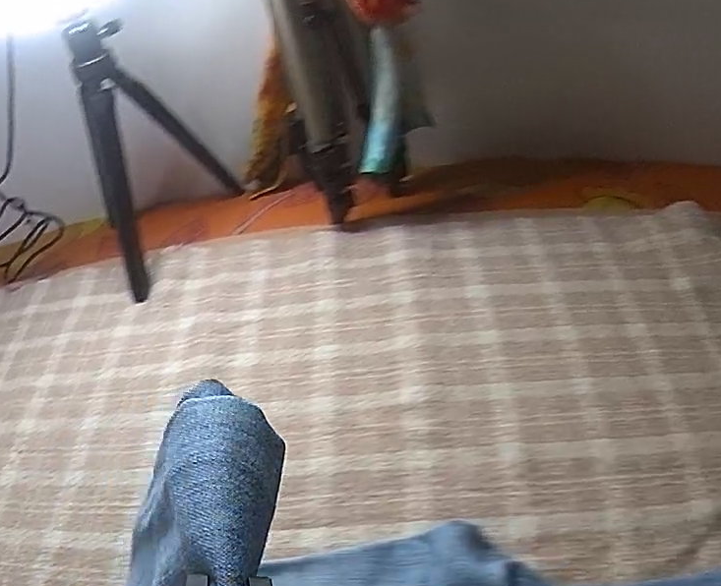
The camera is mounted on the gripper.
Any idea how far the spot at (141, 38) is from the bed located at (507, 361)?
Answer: About 34.3 cm.
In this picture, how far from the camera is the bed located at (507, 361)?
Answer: About 33.5 cm.
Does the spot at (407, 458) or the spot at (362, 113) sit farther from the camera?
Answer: The spot at (362, 113).
